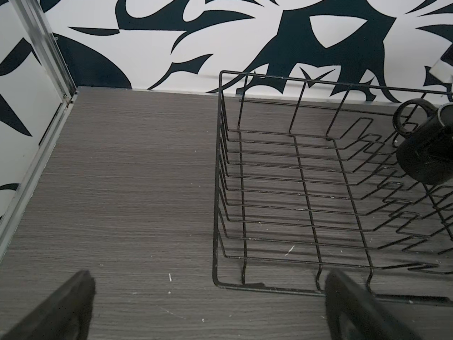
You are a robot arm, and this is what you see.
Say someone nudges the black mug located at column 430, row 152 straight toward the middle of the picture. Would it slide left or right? Left.
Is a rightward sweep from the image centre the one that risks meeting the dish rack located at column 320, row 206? Yes.
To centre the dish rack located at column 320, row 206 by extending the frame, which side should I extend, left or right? Right.
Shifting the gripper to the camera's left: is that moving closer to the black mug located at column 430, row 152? No.
